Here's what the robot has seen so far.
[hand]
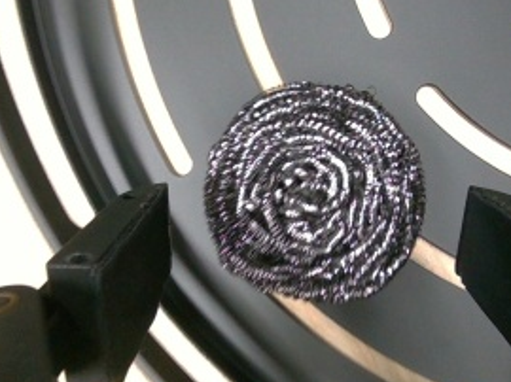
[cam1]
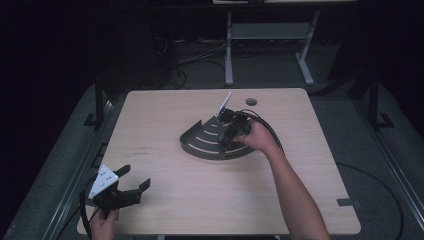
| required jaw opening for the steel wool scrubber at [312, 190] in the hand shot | 2.3 inches |
